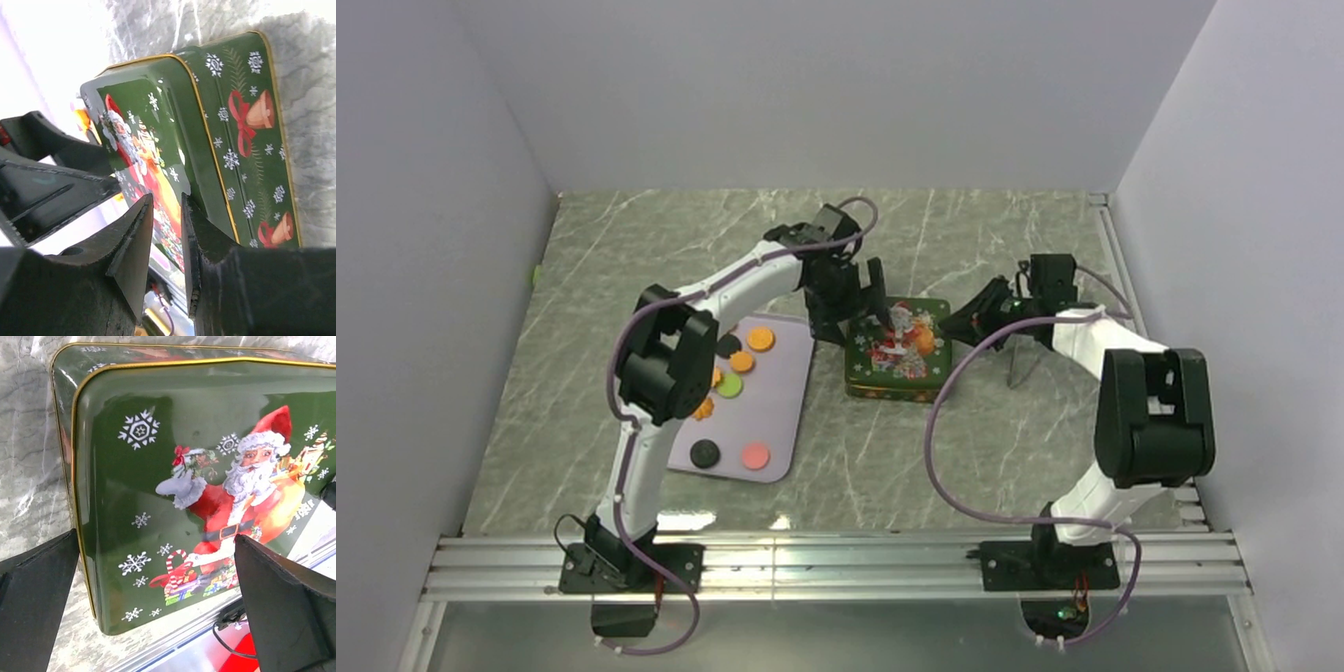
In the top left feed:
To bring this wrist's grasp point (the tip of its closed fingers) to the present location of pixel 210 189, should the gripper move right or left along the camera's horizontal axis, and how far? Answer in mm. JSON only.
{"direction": "right", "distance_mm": 23}

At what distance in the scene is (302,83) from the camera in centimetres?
14.0

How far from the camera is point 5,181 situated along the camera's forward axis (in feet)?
0.677

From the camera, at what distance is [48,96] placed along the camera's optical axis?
27.87 inches

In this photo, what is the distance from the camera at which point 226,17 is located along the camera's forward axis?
0.159 metres

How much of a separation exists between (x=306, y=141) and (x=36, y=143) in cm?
25.8

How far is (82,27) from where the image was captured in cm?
33.5

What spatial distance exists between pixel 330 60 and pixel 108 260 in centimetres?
12.8

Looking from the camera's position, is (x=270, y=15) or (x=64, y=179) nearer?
(x=270, y=15)

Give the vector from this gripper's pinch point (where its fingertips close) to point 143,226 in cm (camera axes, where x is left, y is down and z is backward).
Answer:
(1.0, 0.8, 2.6)

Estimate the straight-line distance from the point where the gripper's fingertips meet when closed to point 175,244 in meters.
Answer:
0.075

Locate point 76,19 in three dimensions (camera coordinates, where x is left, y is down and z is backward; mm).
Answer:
(113, -184, -340)

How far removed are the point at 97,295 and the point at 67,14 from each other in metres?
0.391

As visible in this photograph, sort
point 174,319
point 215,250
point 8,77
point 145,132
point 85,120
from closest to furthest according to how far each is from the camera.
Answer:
point 215,250 → point 145,132 → point 85,120 → point 174,319 → point 8,77

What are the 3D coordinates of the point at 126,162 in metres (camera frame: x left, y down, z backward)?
(0.034, -0.004, -0.225)

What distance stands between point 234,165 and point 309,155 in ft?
0.158

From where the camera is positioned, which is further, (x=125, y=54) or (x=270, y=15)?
(x=125, y=54)

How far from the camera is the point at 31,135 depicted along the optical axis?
0.291m

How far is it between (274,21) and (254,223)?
110 millimetres

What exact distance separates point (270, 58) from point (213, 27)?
1.87 inches

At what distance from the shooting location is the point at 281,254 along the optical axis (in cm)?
3.3

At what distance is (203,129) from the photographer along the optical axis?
0.133 meters

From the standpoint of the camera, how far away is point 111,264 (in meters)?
0.074

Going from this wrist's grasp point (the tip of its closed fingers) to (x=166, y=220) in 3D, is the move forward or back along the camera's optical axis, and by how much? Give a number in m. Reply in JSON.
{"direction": "forward", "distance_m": 0.054}

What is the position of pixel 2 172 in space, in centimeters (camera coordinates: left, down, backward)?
(12.2, 0.3, -20.4)

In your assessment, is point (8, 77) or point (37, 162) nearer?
point (37, 162)

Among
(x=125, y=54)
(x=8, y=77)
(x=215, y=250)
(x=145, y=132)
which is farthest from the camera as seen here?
(x=8, y=77)
